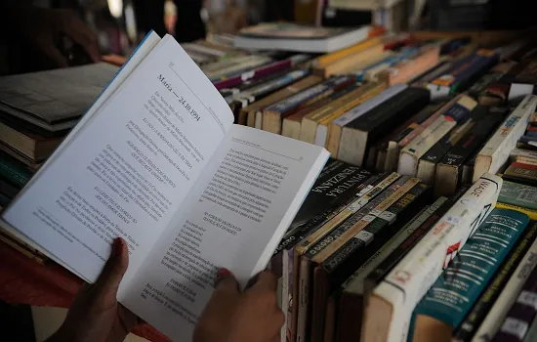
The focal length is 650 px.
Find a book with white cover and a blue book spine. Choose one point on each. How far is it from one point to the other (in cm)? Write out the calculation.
Book with white cover: at (299, 37), depth ~ 130.9 cm
Blue book spine: at (471, 269), depth ~ 66.9 cm
Difference in the image plane ~ 39.6 cm
Depth difference = 130.9 - 66.9 = 64.0 cm
Total distance = sqrt(difference in the image plane**2 + depth difference**2) = sqrt(39.6**2 + 64.0**2) = 75.3 cm
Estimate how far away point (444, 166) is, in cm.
80.8
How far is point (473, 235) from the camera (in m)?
0.716
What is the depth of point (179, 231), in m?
0.753
